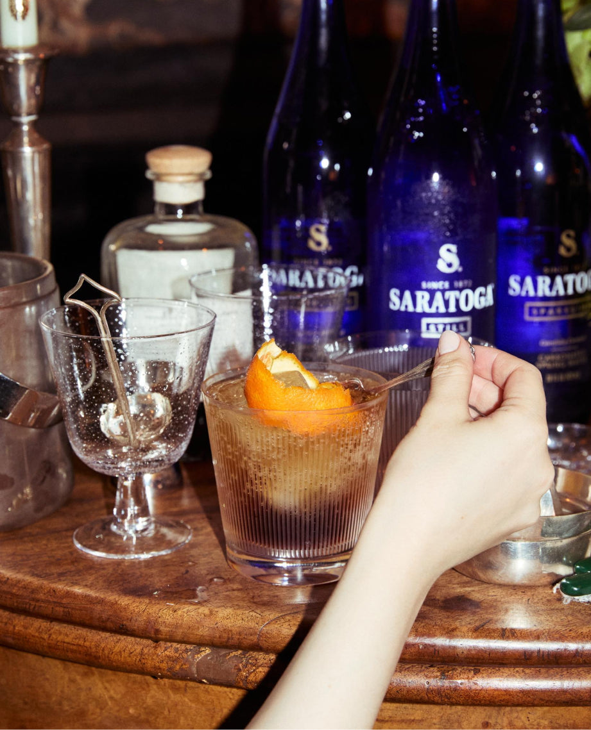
(1) Which object lies further away from the lens, the glass tumbler seen at [292, 479] or the clear glass bottle seen at [174, 232]?
Solution: The clear glass bottle
(2) How wide must the gripper open to fit around the clear glass bottle seen at [174, 232]?
Solution: 10.0 cm
(3) The glass tumbler seen at [292, 479] width?
Solution: 7.7 cm
